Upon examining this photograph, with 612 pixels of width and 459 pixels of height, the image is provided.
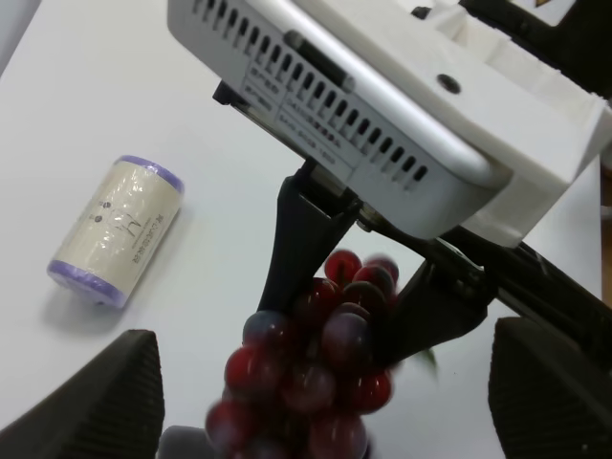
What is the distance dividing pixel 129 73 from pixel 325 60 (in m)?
0.538

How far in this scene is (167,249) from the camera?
511 mm

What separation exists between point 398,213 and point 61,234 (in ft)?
1.513

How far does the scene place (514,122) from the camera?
0.121 meters

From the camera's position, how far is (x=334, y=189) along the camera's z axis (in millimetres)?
201

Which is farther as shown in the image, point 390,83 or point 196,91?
point 196,91

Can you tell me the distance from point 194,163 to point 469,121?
1.509 ft

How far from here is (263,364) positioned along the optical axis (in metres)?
0.201

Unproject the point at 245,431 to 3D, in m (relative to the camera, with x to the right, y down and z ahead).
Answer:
(-0.022, 0.069, 0.202)

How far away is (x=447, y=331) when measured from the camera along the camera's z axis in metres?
0.198

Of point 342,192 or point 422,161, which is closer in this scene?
point 422,161

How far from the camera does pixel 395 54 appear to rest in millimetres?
118

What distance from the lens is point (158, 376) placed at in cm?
11.7

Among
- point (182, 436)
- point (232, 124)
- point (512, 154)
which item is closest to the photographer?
point (512, 154)

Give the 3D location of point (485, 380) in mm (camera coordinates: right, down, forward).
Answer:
(133, 113, 443)

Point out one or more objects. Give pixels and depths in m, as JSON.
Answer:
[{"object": "cream roll", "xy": [116, 229], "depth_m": 0.462}]

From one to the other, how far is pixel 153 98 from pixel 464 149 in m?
0.522

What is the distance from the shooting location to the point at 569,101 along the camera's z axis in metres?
0.144
